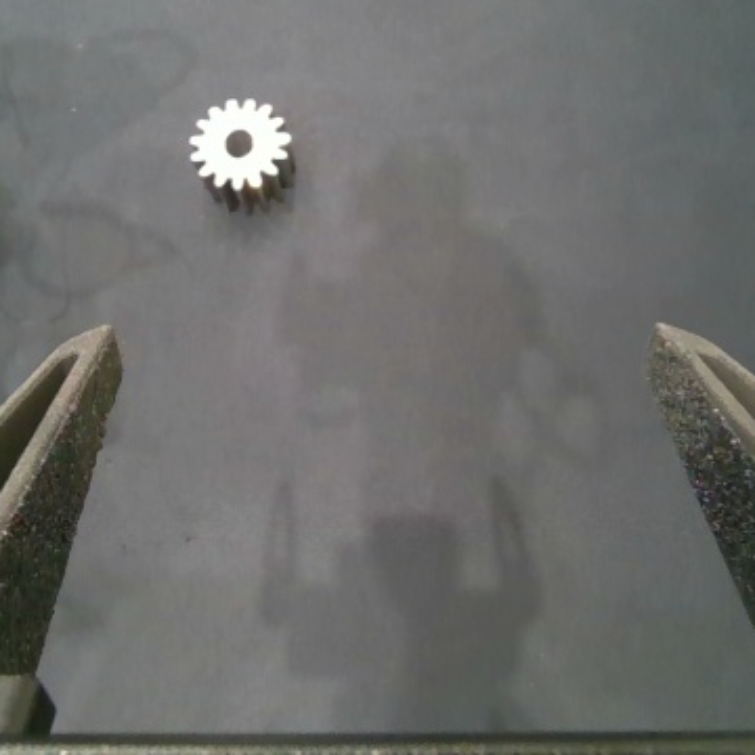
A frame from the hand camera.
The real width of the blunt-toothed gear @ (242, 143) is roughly 5 cm.
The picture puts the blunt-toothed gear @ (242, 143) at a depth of 35 cm.
